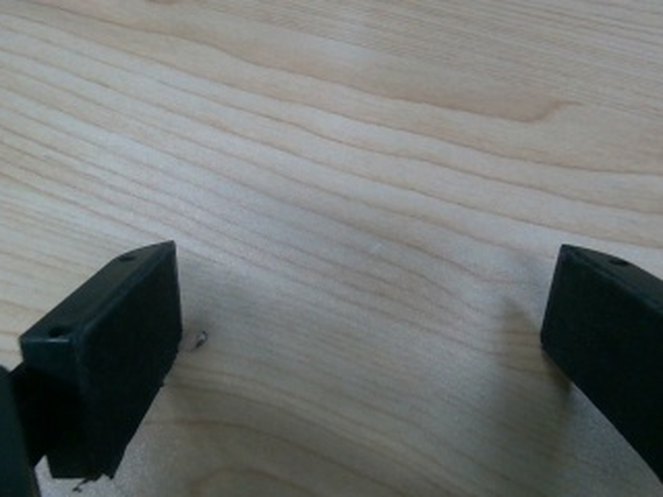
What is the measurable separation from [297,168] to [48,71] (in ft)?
0.29

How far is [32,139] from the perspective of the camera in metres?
0.13

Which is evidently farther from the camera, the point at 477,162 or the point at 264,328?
the point at 477,162

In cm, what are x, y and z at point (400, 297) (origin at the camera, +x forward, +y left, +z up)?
(10.8, -1.6, -1.2)

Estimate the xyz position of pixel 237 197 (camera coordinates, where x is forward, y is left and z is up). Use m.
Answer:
(0.119, 0.025, 0.013)

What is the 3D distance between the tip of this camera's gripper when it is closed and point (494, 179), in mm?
47

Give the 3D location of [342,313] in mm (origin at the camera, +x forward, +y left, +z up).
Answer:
(106, -3, -15)

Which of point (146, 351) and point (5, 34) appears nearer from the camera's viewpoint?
point (146, 351)

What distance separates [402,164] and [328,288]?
42 millimetres

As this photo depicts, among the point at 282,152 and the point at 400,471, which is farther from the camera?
the point at 282,152

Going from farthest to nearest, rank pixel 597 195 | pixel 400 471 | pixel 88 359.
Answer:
1. pixel 597 195
2. pixel 400 471
3. pixel 88 359

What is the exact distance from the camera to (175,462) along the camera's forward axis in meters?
0.09

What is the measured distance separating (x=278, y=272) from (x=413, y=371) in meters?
0.04

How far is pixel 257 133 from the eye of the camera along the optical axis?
128 millimetres

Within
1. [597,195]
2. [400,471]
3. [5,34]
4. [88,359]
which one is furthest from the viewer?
[5,34]

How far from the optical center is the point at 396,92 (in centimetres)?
13.6

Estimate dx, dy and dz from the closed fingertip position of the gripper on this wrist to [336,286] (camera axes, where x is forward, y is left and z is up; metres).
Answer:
(-0.004, 0.004, -0.003)

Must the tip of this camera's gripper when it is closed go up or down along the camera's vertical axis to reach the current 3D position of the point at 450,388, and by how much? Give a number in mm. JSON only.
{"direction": "down", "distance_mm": 24}

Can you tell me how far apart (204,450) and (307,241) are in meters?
0.05

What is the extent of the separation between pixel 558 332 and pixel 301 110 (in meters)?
0.09

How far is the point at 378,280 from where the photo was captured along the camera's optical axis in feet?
0.36

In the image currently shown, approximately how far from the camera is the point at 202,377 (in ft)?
0.33

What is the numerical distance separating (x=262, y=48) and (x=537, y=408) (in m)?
0.13

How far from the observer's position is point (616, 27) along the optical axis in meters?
0.15

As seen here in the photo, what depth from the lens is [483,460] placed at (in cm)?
9.4

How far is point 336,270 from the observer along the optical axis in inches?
4.35

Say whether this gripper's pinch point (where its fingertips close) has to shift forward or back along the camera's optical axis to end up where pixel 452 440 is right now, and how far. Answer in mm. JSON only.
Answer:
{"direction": "back", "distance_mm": 17}
